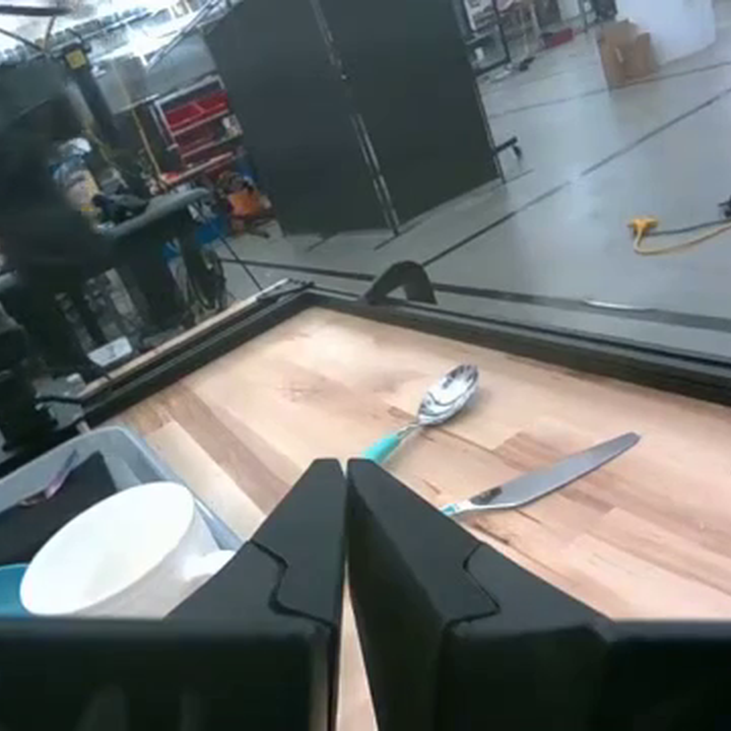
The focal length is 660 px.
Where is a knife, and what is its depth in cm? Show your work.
Position in the image: (541, 484)
Opposite edges: (466, 513), (632, 446)
Size in the image = sqrt((632 - 466)^2 + (513 - 446)^2) = 179 px
Physical size: about 9.9 cm
Distance = focal length * physical size / size in the image = 660 * 9.9 / 179 = 36.5 cm
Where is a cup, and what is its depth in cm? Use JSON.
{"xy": [124, 561], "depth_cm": 28.1}
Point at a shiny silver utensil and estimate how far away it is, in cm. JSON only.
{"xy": [449, 394], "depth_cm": 47.0}
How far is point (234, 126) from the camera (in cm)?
407.4
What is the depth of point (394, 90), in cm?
359.4
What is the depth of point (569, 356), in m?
0.464
